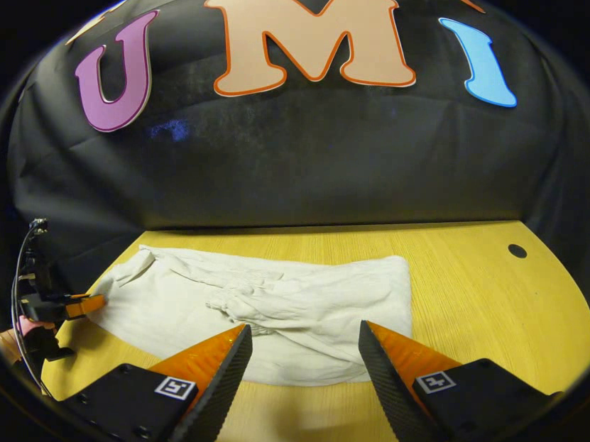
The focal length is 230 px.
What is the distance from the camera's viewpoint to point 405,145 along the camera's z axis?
14.78 inches

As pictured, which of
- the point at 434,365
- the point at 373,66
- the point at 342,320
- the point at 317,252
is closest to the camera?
the point at 434,365

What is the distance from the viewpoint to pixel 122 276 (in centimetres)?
38.3

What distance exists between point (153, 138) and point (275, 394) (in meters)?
0.540

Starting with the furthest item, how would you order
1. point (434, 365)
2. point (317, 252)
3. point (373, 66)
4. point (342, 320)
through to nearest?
point (317, 252)
point (373, 66)
point (342, 320)
point (434, 365)

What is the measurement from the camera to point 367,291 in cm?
25.2

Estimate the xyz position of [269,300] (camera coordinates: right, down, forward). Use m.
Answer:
(-0.030, 0.104, 0.246)

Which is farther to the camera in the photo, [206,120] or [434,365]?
[206,120]

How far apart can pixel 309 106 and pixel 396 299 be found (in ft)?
1.199

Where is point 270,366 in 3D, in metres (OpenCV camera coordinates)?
(-0.031, 0.198, 0.220)

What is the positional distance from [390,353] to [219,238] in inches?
20.01

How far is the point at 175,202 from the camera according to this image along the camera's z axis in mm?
478

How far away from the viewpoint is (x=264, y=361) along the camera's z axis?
0.744 ft

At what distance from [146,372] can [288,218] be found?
448mm

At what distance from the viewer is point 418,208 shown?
0.454m

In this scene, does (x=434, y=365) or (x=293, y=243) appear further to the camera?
(x=293, y=243)

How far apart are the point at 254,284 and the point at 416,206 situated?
0.384m

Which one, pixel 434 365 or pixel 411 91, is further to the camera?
pixel 411 91

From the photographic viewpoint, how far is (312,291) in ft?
0.856

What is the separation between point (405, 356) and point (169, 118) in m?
0.512

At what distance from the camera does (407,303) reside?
9.50 inches

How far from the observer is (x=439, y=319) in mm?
254

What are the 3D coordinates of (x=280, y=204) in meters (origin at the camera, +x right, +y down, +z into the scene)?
(-0.031, -0.039, 0.477)
